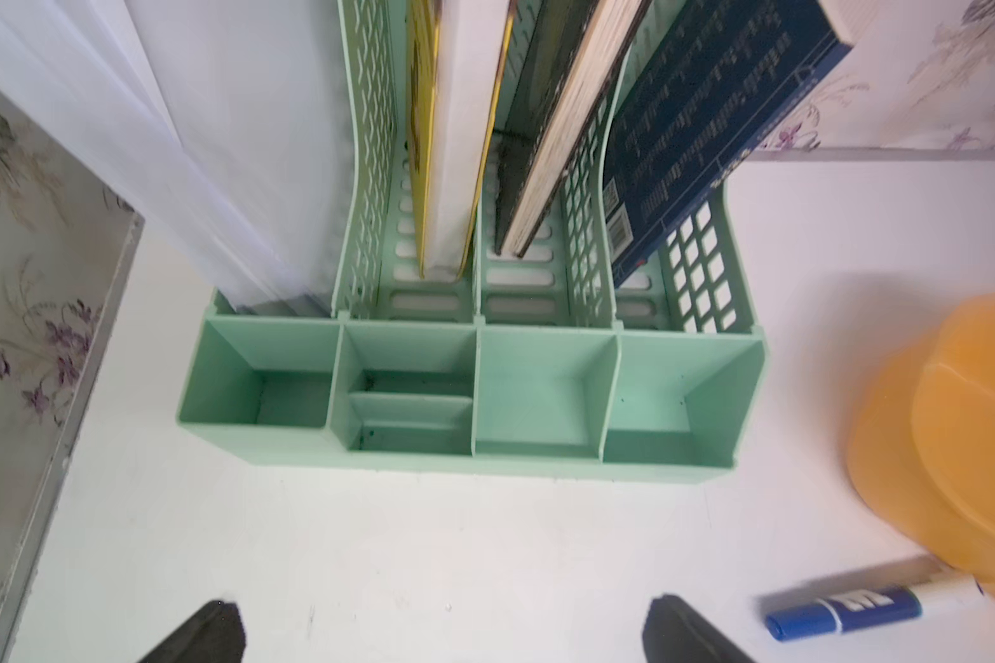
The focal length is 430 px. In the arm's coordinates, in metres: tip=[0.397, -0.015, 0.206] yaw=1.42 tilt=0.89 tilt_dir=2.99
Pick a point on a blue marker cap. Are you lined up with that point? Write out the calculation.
Blue marker cap: at (809, 620)
Where the gripper would land if lowered vertically: (450, 594)
Error right in the picture ~ 0.218 m
Error up in the picture ~ -0.014 m
Picture right, in the arm's axes = (cos(yaw), sin(yaw)) = (cos(1.42), sin(1.42)) = (0.150, 0.989)
Picture up, in the arm's axes = (-sin(yaw), cos(yaw)) = (-0.989, 0.150)
Move = error right * picture right + error up * picture up = 0.218 * (0.150, 0.989) + (-0.014) * (-0.989, 0.150) = (0.047, 0.214) m
Goal = tip + move = (0.397, -0.015) + (0.047, 0.214) = (0.444, 0.199) m
Length of the move = sqrt(0.047**2 + 0.214**2) = 0.219 m
Lined up (within 0.02 m)? 0.219 >= 0.02, so no
